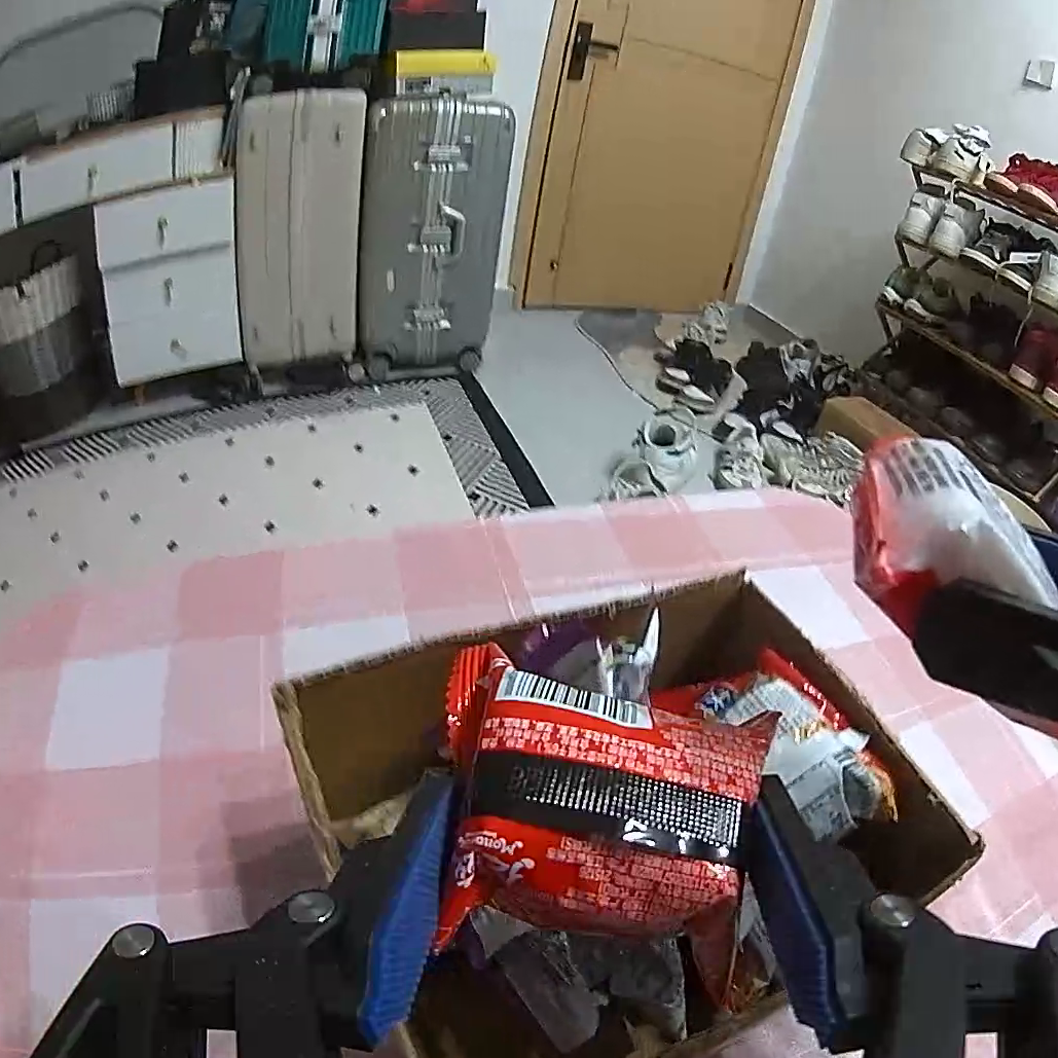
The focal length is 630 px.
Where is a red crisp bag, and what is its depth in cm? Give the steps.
Position in the image: (606, 810)
Endpoints: (467, 796), (737, 848)
Span in pixels = √((737 - 467)² + (848 - 796)²) = 275 px
Actual span ≈ 4.9 cm
Depth = focal length × actual span / span in pixels = 630 × 4.9 / 275 = 11.2 cm
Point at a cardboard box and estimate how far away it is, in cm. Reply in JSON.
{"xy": [360, 726], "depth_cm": 25.9}
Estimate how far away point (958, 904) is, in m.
0.329
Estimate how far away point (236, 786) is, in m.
0.308
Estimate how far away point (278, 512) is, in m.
1.305
